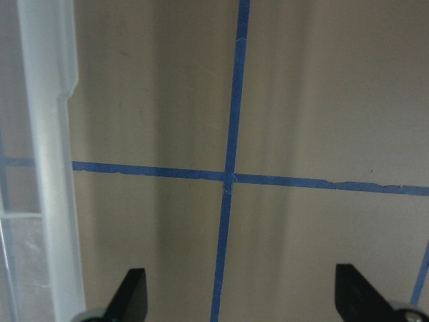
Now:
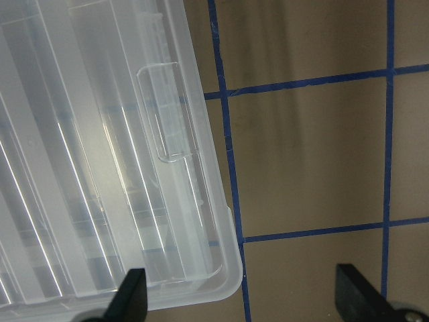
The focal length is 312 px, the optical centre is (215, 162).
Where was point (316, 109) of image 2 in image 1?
[128, 204]
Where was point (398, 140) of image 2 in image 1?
[233, 260]
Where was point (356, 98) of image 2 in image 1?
[183, 200]
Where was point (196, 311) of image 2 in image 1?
out of view
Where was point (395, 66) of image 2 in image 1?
[235, 171]
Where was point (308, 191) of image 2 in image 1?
hidden
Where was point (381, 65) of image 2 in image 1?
[219, 167]
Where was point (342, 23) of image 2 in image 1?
[169, 102]
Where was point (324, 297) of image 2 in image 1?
out of view
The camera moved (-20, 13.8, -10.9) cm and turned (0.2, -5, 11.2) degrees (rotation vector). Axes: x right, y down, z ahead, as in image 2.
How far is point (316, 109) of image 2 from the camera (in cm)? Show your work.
Match in image 1: (128, 204)
Lens distortion: small
Without the rotation = (128, 204) rotated by (-0.2, 5, -11.2) degrees = (166, 217)
Disparity in x = 166 - 316 = -150 px
Pixels from centre = 166 - 215 = -49 px
Depth = (focal length * move right - pixels from centre * move ahead) / disparity = (312 * (-20) - (-49) * (-10.9)) / (-150) = (-6240 - 534.1) / (-150) = -6774.1 / (-150) = 45.2 cm
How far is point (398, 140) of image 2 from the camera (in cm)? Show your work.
Match in image 1: (233, 260)
Lens distortion: small
Without the rotation = (233, 260) rotated by (-0.2, 5, -11.2) degrees = (280, 254)
Disparity in x = 280 - 398 = -118 px
Pixels from centre = 280 - 215 = 65 px
Depth = (focal length * move right - pixels from centre * move ahead) / disparity = (312 * (-20) - 65 * (-10.9)) / (-118) = (-6240 - (-708.5)) / (-118) = -5531.5 / (-118) = 46.9 cm
